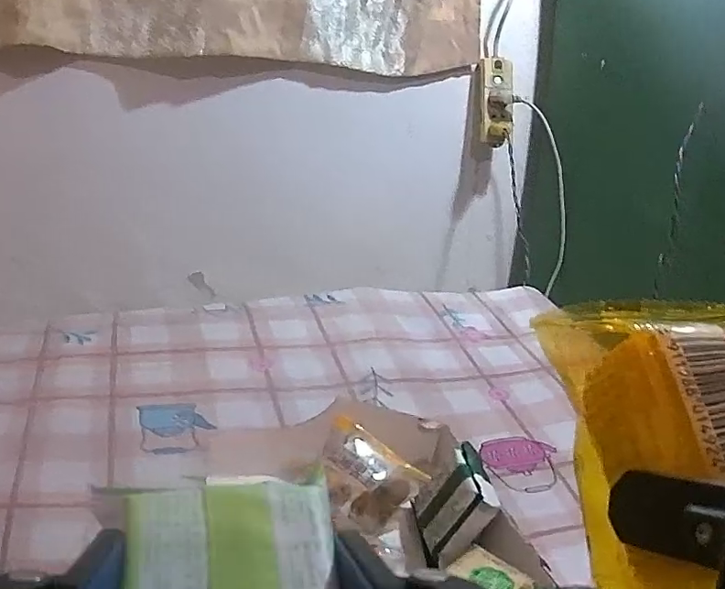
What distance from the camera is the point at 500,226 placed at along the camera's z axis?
1.318 metres

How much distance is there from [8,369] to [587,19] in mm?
1008

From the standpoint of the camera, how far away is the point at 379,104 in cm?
113.5

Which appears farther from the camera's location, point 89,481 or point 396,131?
point 396,131

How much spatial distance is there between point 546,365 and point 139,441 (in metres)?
0.372

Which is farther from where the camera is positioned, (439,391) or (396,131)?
(396,131)

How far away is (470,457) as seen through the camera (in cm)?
39.6

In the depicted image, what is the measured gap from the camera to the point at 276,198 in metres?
1.138

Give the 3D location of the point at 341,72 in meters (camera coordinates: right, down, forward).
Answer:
(-0.024, -0.367, 1.089)

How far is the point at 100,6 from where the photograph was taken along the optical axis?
2.977ft

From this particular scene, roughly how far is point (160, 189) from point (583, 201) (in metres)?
0.696

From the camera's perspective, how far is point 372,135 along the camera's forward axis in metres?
1.154

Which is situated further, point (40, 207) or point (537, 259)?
point (537, 259)

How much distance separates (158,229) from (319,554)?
1.028m

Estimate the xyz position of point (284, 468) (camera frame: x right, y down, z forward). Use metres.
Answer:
(-0.051, 0.115, 0.440)

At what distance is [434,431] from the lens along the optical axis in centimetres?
46.3

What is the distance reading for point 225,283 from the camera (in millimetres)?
1167
